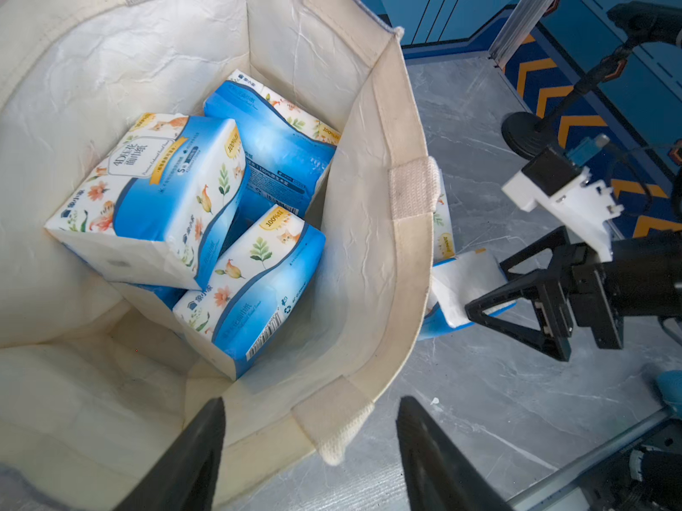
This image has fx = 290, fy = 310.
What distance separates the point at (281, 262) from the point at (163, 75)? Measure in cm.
It comes to 18.5 cm.

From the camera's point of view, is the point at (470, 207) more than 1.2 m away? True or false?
False

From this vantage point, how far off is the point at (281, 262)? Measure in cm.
About 24.7 cm from the camera.

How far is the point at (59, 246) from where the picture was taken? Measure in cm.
18.5 cm.

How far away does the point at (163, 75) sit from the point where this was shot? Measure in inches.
9.2 in from the camera.

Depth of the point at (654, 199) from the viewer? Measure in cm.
Roughly 61.1 cm from the viewpoint.

